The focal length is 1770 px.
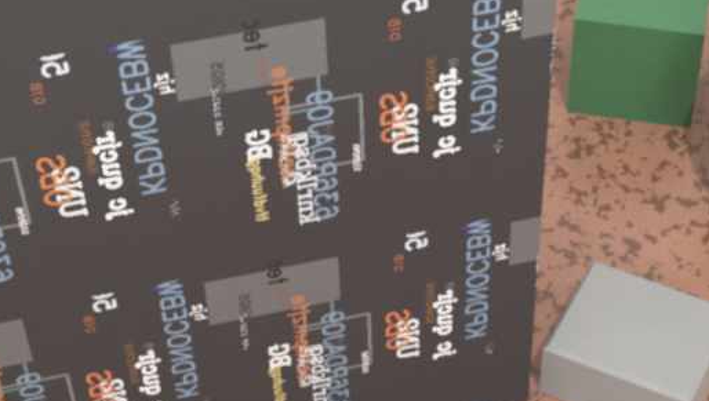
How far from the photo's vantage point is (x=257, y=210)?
15.71 inches

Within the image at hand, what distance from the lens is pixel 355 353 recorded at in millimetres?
445

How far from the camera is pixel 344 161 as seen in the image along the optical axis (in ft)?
1.294

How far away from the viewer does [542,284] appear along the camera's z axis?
0.511m

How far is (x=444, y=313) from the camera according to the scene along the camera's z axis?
44.2 cm

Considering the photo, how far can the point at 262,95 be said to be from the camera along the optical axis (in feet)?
1.227

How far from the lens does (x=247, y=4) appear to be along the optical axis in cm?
35.5

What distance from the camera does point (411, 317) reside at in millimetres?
440
